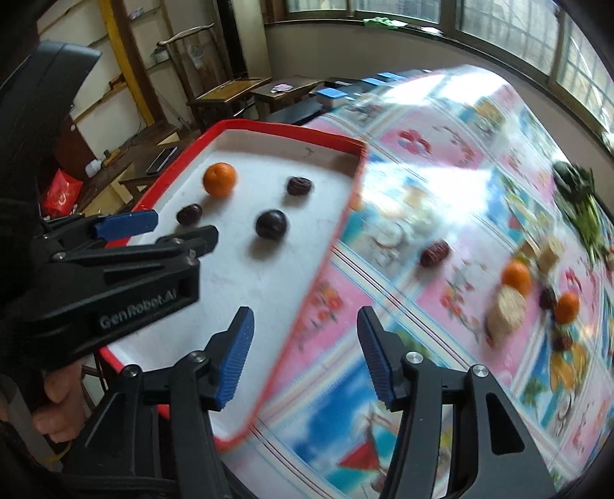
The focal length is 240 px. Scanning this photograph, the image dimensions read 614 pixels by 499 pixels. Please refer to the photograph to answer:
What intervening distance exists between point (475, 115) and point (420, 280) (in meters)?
0.32

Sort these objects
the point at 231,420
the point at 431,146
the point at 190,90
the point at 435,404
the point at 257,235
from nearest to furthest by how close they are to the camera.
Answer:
the point at 435,404 < the point at 231,420 < the point at 257,235 < the point at 431,146 < the point at 190,90

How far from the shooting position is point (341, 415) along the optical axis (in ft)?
0.44

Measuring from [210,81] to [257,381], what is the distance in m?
1.75

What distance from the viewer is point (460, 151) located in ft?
0.82

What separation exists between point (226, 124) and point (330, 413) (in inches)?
13.30

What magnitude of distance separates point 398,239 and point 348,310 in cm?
8.1

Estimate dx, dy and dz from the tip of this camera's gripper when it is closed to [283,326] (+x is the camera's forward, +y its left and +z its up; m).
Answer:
(0.035, 0.016, -0.016)

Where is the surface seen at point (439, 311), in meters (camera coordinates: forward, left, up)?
(0.164, -0.109, -0.047)

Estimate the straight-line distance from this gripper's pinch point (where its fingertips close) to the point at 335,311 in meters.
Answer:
0.05

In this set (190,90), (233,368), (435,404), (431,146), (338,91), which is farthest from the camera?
(190,90)

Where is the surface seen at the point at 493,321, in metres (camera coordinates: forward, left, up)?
(0.139, -0.152, -0.054)

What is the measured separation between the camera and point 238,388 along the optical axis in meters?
0.14

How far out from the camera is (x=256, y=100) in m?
1.15

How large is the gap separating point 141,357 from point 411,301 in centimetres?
22.9

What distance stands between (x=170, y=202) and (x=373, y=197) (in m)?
0.22

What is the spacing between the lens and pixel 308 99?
35.8 cm

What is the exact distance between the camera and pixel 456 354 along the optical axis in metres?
0.14

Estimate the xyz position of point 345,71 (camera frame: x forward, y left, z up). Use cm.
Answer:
(118.1, -26.4, 116.9)

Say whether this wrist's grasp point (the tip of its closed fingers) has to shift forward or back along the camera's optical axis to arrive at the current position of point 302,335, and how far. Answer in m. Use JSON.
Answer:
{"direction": "forward", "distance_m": 0.038}

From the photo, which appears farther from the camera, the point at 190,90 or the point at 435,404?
the point at 190,90

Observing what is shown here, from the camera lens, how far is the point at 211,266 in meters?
0.19

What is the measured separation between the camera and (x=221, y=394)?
0.06 m

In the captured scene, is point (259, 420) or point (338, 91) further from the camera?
point (338, 91)

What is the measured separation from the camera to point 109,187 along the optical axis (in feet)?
3.62

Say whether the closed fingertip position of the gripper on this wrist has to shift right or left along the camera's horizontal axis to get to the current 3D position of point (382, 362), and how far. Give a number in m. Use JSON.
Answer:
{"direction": "right", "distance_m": 0.028}

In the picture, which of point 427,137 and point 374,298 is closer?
point 374,298
